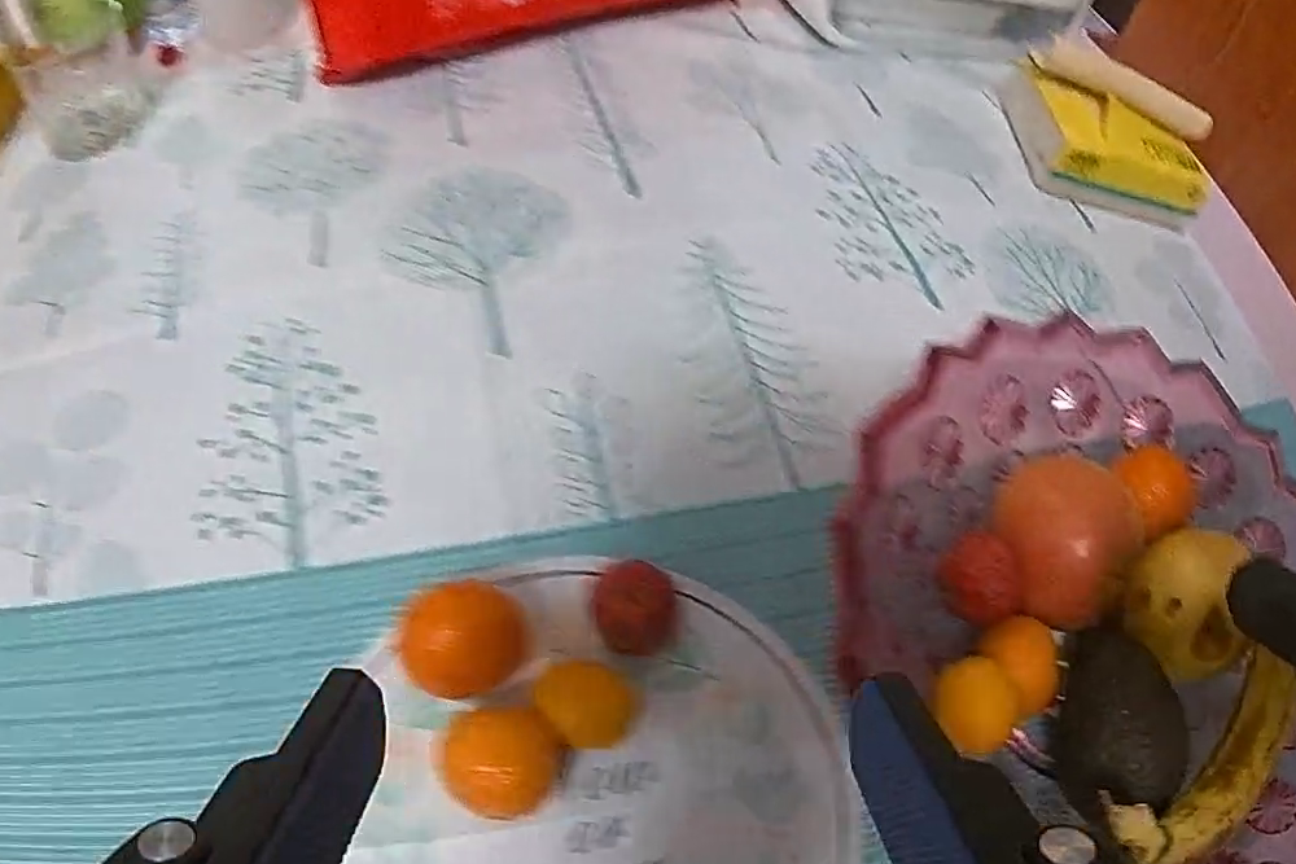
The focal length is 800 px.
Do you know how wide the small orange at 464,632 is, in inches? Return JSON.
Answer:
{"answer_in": 1.7}
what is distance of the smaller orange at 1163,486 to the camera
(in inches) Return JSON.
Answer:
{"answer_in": 11.0}
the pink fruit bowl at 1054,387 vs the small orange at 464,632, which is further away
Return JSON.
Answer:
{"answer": "pink fruit bowl"}
